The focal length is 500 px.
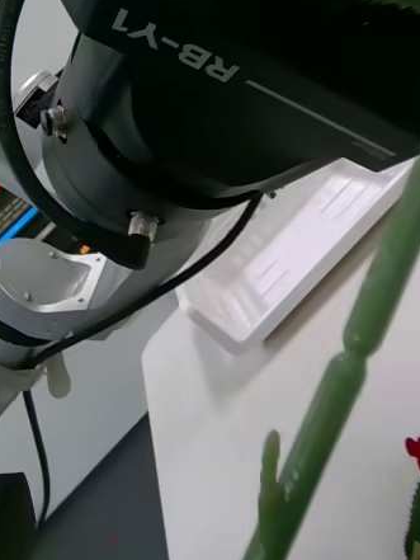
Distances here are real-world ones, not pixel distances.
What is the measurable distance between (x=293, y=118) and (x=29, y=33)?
2.206 m

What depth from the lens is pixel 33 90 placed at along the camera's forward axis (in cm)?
24.9

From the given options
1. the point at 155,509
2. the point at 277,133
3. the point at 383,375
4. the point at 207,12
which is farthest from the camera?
the point at 155,509

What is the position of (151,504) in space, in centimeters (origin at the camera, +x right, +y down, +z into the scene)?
(-23.6, 91.4, 211.9)

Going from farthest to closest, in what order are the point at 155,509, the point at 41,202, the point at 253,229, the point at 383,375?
the point at 155,509, the point at 253,229, the point at 383,375, the point at 41,202

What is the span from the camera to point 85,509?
2541 mm

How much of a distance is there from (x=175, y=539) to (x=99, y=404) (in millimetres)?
2154

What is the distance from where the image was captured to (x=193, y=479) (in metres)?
0.604

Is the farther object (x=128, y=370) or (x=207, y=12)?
(x=128, y=370)

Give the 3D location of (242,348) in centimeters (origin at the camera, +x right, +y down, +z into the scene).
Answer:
(4.3, 8.7, 64.8)

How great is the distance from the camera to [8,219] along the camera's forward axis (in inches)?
71.75

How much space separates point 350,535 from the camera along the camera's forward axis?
389 mm

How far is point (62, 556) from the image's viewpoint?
7.891 feet

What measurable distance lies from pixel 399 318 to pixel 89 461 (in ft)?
8.241

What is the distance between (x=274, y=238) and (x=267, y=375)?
309 millimetres

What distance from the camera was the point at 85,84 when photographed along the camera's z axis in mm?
150

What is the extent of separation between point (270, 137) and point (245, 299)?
66.6 cm

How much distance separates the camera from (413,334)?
0.473 meters

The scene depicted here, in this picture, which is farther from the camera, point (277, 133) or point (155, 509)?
point (155, 509)

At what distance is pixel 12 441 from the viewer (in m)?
2.574

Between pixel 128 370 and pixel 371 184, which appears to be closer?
pixel 371 184

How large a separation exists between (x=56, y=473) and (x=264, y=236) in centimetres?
228.4

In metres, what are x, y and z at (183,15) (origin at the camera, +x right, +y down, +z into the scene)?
(-0.006, -0.055, 0.099)
